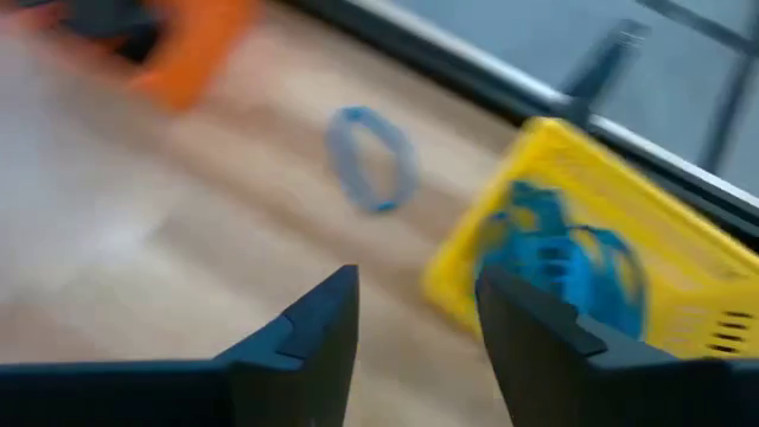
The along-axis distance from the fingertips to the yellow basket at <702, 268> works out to 10 centimetres.
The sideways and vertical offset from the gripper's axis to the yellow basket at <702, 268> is 17 centimetres to the right and 5 centimetres down.
